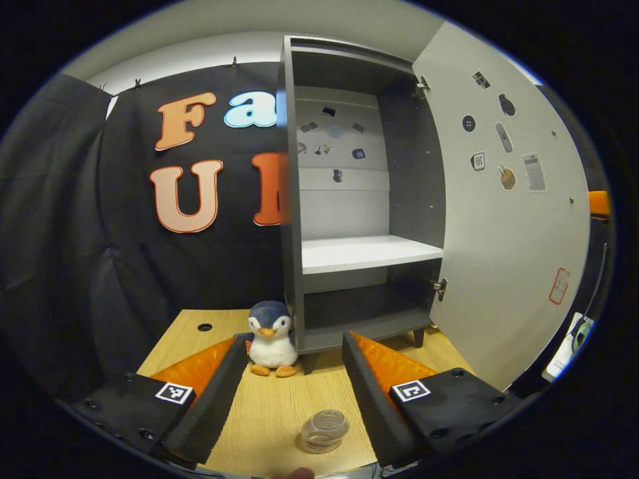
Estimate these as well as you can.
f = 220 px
The image puts the spot at (186,306) at a depth of 79.7cm.
The estimated distance from the spot at (457,223) to the spot at (186,306) is 105.9cm.
The distance from the spot at (332,128) to the spot at (321,177) is 21.0cm.
Between the spot at (440,108) and the spot at (332,128), the object deeper in the scene is the spot at (332,128).
The spot at (398,340) sits 58.9cm from the camera.
The camera is separated from the spot at (457,223) by 40.8cm.
